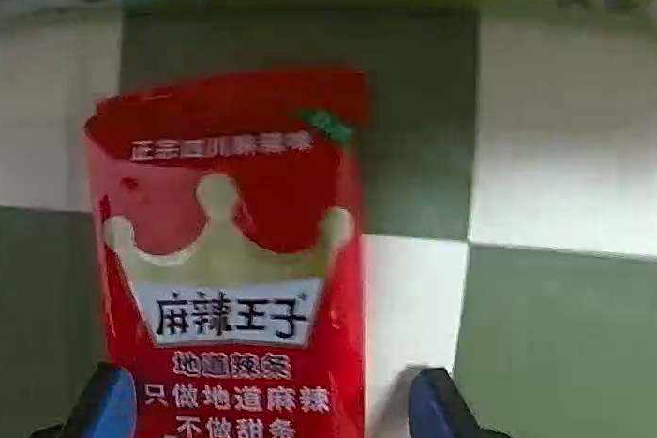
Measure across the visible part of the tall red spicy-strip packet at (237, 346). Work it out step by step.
Physical size ≈ 5.4 cm
Endpoints: (108, 347), (363, 346)
Size in pixels = √((363 - 108)² + (347 - 346)²) = 255 px
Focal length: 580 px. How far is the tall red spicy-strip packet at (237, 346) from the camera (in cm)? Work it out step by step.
Distance from the camera = focal length · physical size / size in pixels = 580 · 5.4 / 255 = 12.3 cm
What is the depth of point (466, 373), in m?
0.122
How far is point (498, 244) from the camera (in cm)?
11.9
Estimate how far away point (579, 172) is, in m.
0.115
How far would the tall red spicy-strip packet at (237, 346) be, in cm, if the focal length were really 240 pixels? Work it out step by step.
Distance from the camera = focal length · physical size / size in pixels = 240 · 5.4 / 255 = 5.1 cm
